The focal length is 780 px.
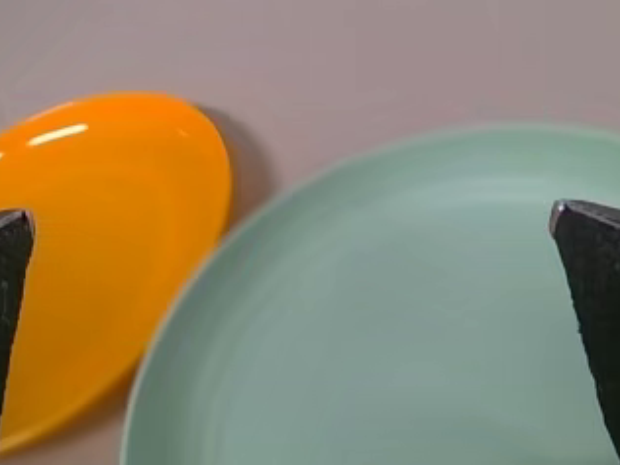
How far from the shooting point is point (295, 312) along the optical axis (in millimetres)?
253

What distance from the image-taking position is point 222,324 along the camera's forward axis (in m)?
0.253

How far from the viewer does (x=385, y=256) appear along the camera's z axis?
0.255 m

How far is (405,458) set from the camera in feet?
0.701

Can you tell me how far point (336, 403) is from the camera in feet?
0.763

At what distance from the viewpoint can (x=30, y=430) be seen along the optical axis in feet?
0.831

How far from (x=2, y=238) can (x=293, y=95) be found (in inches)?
10.73

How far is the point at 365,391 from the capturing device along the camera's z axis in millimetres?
232

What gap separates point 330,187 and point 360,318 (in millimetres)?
48

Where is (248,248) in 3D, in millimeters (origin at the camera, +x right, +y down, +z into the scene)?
(-21, 5, 262)

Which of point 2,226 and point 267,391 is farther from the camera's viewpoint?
point 267,391

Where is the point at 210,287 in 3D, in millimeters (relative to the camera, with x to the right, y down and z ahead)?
(-33, 18, 254)

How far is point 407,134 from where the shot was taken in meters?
0.307

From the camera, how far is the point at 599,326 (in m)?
0.096

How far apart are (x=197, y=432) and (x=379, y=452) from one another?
55 millimetres

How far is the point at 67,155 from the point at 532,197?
23.6 centimetres

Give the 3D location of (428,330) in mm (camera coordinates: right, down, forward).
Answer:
(35, 29, 238)

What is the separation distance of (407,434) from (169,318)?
0.264ft

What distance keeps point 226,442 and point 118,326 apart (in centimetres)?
7.7
